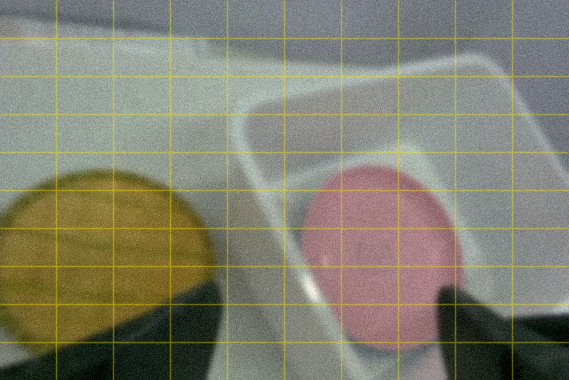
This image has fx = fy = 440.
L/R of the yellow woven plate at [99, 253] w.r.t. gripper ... Left
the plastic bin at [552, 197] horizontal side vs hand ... Right
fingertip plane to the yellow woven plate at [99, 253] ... 6 inches
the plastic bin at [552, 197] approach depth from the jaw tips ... 10 inches
